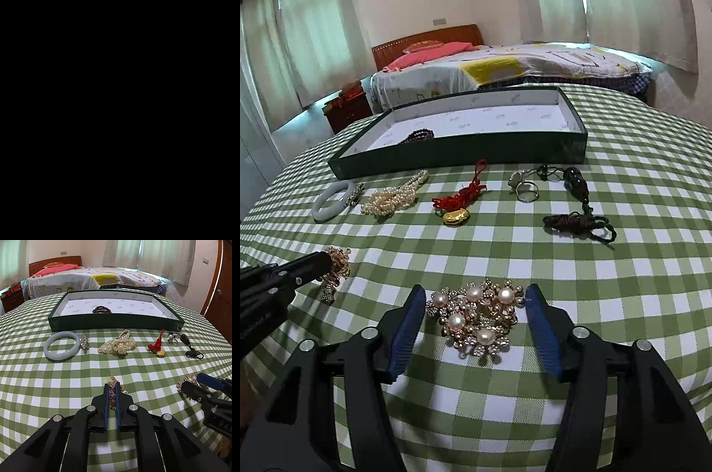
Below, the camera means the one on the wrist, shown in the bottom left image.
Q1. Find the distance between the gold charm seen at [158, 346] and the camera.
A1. I'd estimate 19.2 cm.

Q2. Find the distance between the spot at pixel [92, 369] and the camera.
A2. I'd estimate 15.4 cm.

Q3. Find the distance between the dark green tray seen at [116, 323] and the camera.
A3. I'd estimate 22.0 cm.

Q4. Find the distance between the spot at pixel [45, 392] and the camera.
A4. I'd estimate 11.8 cm.

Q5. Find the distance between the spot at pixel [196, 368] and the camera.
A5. I'd estimate 18.1 cm.

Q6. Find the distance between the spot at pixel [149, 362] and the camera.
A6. I'd estimate 17.6 cm.

